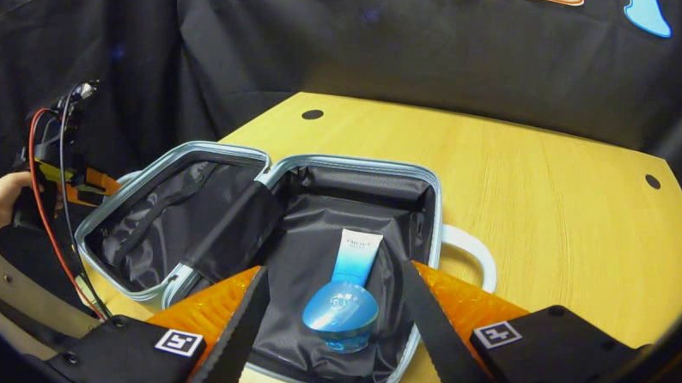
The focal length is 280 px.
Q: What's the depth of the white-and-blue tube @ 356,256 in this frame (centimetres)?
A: about 29.6 centimetres
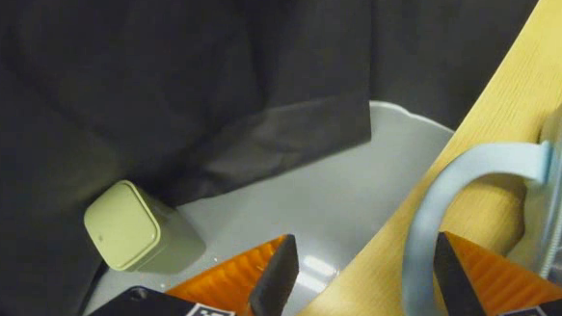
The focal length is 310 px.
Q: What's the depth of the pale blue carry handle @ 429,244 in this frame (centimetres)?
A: about 12.3 centimetres
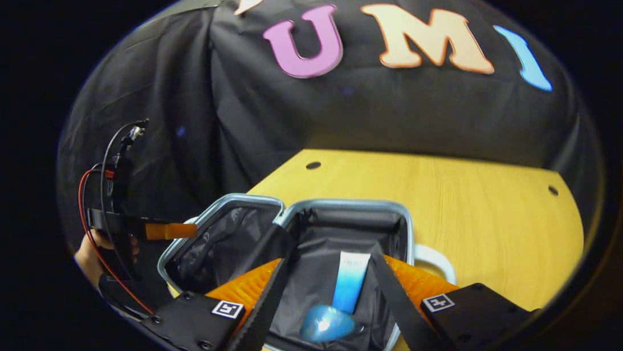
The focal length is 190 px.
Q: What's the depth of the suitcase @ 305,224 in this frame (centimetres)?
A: about 36.0 centimetres
